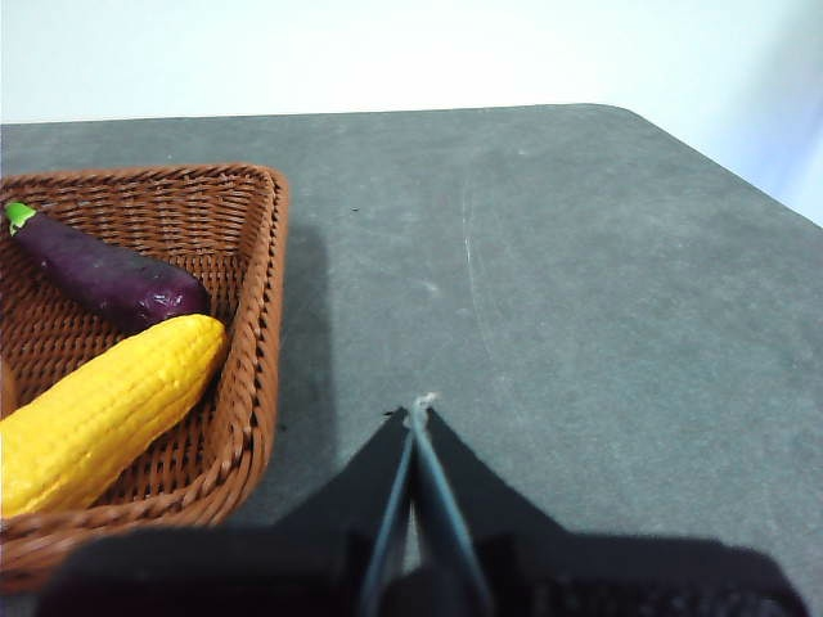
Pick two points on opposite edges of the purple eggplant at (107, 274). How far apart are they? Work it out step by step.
Physical size ≈ 3.8 cm
Endpoints: (93, 311), (119, 247)
Size in pixels = √((119 - 93)² + (311 - 247)²) = 69 px
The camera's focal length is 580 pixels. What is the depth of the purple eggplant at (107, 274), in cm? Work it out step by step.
Distance = focal length · physical size / size in pixels = 580 · 3.8 / 69 = 31.9 cm
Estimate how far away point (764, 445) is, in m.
0.281
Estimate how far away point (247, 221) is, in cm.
38.9
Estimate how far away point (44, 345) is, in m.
0.312
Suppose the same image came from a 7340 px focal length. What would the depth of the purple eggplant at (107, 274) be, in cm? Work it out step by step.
Distance = focal length · physical size / size in pixels = 7340 · 3.8 / 69 = 404.2 cm
